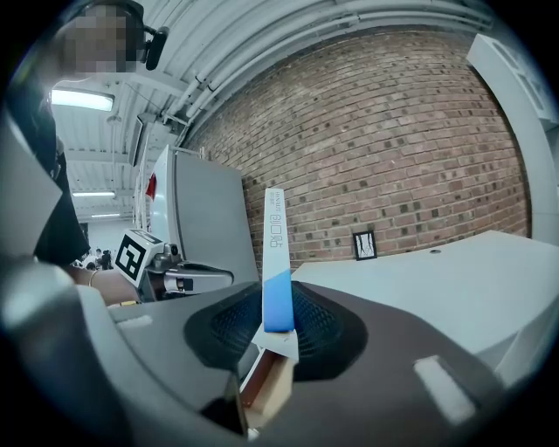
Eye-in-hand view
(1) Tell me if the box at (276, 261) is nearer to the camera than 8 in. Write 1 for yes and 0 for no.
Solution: 1
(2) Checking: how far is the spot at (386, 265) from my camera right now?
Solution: 19.4 in
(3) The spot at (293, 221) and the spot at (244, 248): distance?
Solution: 15.5 in
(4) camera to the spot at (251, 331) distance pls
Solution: 3.1 in
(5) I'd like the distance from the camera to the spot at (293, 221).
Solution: 34.1 in
